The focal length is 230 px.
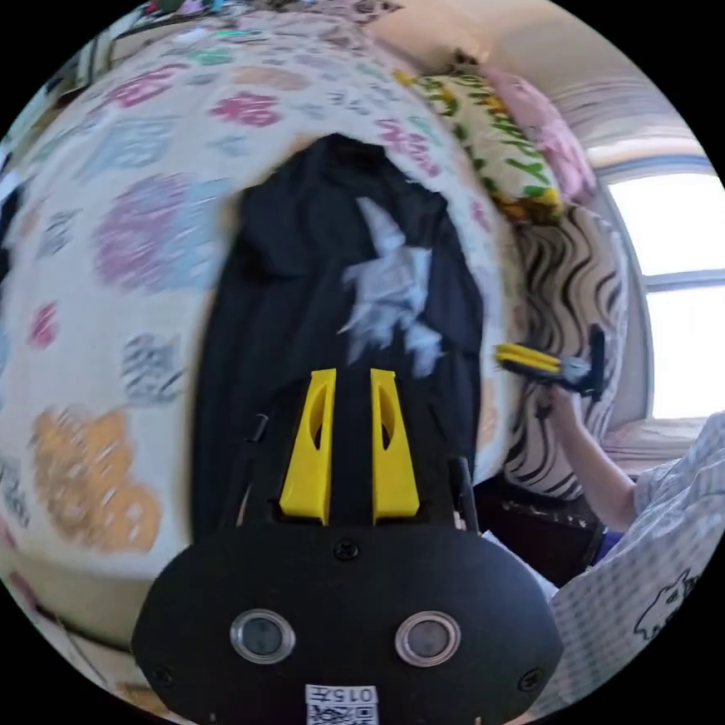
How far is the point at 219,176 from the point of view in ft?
0.665

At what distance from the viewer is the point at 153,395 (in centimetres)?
16.8

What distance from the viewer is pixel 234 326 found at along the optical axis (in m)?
0.216

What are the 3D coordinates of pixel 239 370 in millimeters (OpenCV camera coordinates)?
(-124, 8, 217)

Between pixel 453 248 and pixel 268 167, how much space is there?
0.399m

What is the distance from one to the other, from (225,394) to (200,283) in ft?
0.382

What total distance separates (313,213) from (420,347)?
0.258m

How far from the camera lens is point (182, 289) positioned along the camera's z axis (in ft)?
0.611

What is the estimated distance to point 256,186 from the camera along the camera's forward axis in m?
0.226

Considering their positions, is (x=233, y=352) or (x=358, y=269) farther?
(x=358, y=269)

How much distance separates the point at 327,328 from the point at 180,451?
8.32 inches

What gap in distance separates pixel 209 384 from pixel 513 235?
46.17 inches

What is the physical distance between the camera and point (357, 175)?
326 mm

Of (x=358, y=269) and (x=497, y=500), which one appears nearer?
(x=358, y=269)

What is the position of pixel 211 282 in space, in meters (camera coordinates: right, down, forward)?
(-0.154, -0.083, 0.203)

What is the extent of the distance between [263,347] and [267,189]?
0.669ft

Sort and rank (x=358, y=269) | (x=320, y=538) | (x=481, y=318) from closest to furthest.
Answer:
(x=320, y=538)
(x=358, y=269)
(x=481, y=318)

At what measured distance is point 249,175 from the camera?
0.226 m

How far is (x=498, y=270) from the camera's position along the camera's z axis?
2.106 ft

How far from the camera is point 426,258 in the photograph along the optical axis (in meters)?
0.401

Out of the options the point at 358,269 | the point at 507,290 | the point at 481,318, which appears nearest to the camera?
the point at 358,269

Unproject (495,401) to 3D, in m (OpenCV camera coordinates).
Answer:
(0.345, 0.101, 0.551)

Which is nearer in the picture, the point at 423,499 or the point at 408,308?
the point at 423,499
